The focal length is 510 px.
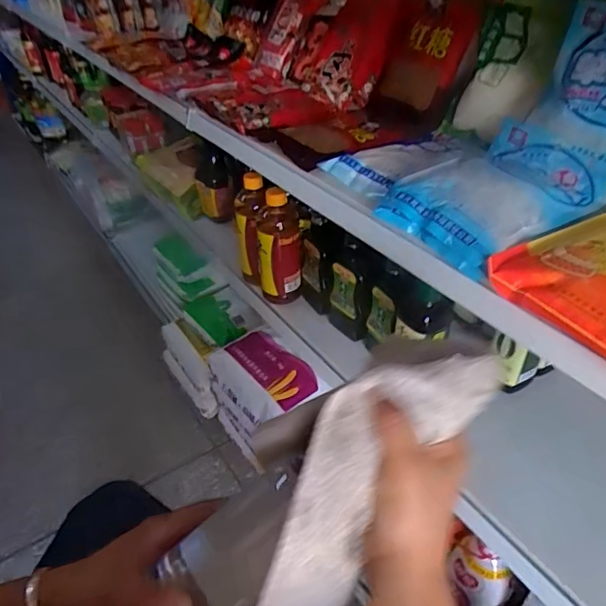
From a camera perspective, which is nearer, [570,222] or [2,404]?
[570,222]

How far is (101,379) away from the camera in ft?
5.63

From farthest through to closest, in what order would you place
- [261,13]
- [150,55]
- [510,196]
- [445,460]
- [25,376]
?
[25,376] → [150,55] → [261,13] → [510,196] → [445,460]

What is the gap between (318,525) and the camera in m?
0.30

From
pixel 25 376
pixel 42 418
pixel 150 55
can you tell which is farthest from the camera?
pixel 25 376

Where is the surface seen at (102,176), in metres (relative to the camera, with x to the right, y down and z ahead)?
(-0.831, -0.524, 2.112)

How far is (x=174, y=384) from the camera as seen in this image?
151.0 cm

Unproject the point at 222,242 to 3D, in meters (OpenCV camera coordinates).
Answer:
(-0.205, -0.154, 1.290)

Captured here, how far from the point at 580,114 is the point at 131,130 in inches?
57.49

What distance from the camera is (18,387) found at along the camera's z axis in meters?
1.77

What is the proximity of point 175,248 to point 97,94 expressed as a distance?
2.621 ft

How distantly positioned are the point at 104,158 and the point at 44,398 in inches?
37.54

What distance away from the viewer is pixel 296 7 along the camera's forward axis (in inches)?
38.26

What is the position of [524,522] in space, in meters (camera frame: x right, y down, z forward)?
(0.266, 0.264, 0.611)

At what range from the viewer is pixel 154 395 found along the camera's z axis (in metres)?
1.54

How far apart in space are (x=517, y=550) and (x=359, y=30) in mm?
810

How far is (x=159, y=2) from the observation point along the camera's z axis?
1357 mm

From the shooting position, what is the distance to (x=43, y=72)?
237.3 centimetres

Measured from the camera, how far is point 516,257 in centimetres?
47.3

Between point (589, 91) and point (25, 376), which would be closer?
point (589, 91)

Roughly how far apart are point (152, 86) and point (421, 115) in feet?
1.85

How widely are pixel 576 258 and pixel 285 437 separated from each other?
29.6 cm

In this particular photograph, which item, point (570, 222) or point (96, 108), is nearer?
point (570, 222)
